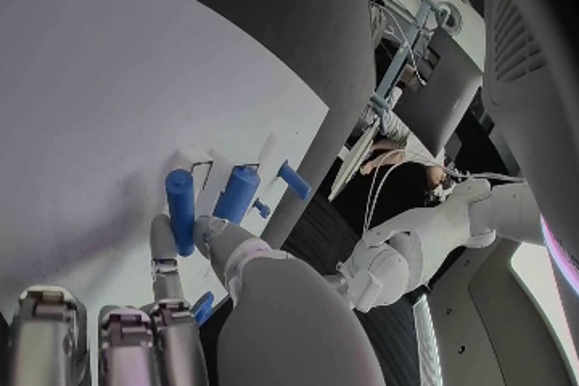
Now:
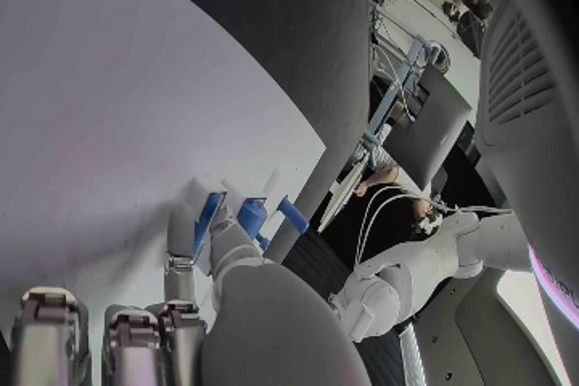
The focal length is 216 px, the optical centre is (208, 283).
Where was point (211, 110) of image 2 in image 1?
[190, 81]
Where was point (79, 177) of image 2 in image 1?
[59, 166]
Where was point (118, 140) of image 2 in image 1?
[93, 126]
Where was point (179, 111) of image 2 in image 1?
[154, 87]
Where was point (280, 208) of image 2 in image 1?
[281, 174]
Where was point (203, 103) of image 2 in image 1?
[180, 76]
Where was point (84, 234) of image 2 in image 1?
[71, 218]
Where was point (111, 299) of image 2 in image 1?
[107, 278]
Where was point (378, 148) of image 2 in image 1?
[389, 113]
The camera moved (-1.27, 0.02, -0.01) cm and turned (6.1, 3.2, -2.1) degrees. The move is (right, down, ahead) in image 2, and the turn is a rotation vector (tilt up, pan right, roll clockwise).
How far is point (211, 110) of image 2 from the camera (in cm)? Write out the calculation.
In image 1: (190, 81)
Lens distortion: too large to triangulate
Depth by eye ~ 9.6 cm
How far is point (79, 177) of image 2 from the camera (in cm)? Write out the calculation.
In image 1: (59, 166)
Lens distortion: too large to triangulate
Depth by eye ~ 6.9 cm
